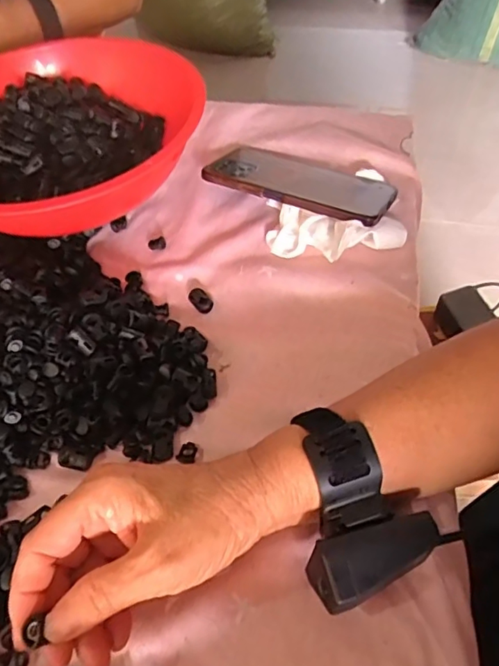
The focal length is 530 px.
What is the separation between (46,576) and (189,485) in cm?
7.8

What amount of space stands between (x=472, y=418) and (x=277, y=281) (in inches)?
7.19

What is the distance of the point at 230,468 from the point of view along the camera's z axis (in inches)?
10.80

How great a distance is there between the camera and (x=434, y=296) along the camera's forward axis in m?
1.21

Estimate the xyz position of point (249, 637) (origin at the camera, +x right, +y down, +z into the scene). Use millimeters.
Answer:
(0, 164, 286)

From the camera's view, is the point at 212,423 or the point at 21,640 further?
the point at 212,423

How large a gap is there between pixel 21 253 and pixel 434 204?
117.2 centimetres

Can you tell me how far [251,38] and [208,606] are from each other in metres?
1.74

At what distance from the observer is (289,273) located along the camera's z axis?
42.4 cm

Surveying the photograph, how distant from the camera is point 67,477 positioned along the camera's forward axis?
34.0 centimetres

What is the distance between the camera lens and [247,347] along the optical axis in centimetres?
39.2

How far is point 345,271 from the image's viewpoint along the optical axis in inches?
16.70

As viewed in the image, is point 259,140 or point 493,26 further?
point 493,26

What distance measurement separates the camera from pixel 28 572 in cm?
24.6

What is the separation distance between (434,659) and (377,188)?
357 millimetres

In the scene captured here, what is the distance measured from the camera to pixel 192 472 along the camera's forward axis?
0.887ft

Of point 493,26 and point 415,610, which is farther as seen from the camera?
point 493,26

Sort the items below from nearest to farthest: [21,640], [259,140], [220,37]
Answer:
[21,640] → [259,140] → [220,37]

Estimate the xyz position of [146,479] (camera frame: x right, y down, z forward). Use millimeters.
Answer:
(-51, 72, 262)

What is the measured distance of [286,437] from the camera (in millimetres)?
294

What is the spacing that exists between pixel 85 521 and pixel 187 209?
0.30 metres

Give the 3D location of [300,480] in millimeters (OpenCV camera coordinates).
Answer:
(27, 77, 276)

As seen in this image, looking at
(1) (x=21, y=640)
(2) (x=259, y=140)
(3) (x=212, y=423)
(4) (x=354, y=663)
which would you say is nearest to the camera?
(1) (x=21, y=640)
